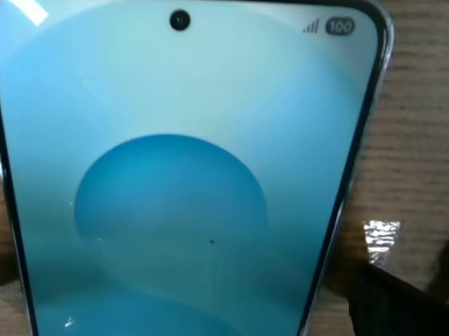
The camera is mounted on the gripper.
Compared with the fingertips, the phone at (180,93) sits off to the side by 0.1 inches right.
Measured from the camera, the phone is 2.8 inches away.
